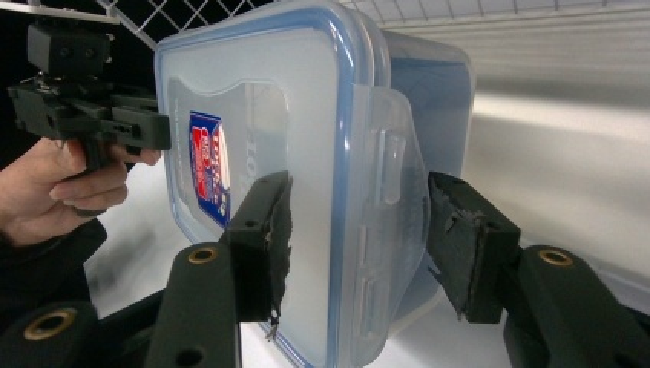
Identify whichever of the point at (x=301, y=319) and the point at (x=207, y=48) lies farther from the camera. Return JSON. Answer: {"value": "point at (x=207, y=48)"}
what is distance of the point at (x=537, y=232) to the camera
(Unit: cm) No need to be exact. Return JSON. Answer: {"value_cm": 16}
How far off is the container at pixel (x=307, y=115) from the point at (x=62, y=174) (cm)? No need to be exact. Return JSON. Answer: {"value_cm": 25}
